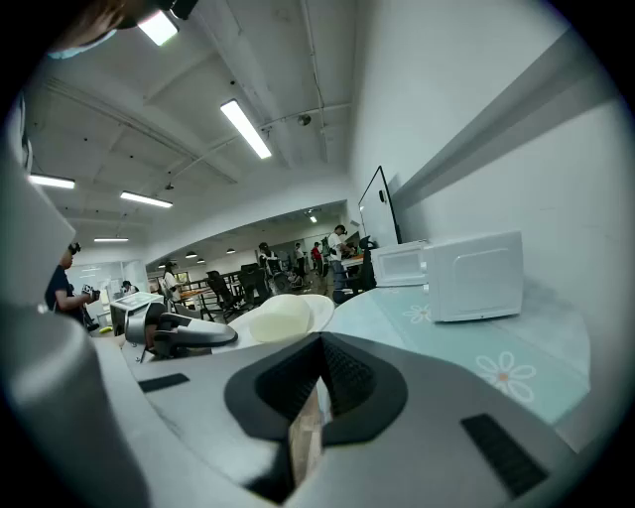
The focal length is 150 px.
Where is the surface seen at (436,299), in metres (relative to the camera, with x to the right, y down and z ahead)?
(0.369, 0.139, 0.398)

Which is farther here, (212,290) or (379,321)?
(212,290)

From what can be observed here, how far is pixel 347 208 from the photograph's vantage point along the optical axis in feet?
11.163

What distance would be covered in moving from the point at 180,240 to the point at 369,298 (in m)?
5.649

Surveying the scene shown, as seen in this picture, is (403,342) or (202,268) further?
(202,268)

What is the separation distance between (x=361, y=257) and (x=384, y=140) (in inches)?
78.16

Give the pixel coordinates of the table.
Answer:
(466, 342)

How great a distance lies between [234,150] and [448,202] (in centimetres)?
368.6

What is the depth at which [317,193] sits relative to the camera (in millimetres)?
3394

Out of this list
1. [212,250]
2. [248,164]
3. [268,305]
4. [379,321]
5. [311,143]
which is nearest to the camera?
[268,305]

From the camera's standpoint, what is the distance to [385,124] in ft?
3.592

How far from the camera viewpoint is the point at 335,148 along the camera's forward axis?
281.0 centimetres

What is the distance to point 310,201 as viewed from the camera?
341.5 centimetres

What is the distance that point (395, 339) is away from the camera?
404 millimetres

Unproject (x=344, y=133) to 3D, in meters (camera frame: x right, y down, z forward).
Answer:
(0.478, -2.306, 2.372)

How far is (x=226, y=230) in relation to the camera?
365.6 centimetres

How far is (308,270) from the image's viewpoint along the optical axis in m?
5.164

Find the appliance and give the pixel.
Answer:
[476,276]

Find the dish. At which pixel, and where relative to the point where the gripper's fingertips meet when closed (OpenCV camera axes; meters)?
(319,310), offset (0.008, 0.022, 0.093)

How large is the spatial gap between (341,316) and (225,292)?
3150mm
